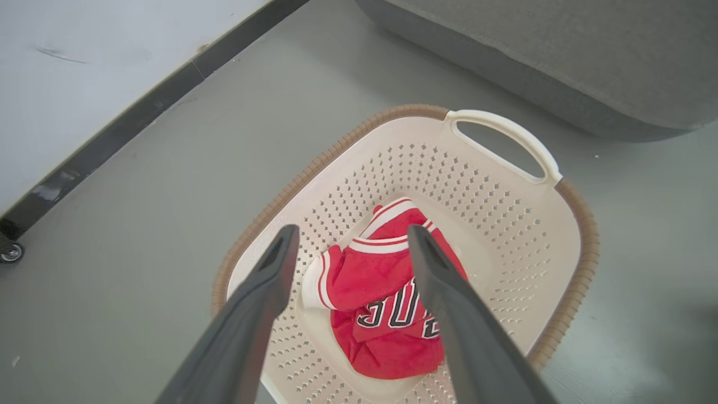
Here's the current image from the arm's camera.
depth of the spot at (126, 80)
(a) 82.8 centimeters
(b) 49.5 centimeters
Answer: (b)
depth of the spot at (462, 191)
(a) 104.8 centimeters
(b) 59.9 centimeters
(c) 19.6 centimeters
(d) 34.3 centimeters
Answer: (d)
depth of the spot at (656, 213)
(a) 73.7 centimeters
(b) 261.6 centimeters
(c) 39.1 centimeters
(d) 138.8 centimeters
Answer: (c)
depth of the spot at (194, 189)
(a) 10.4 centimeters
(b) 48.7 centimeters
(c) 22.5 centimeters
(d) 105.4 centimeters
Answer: (b)
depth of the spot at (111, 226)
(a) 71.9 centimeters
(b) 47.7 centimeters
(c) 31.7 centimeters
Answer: (b)
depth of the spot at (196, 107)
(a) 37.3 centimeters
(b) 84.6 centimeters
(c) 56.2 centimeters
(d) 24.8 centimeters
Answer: (c)
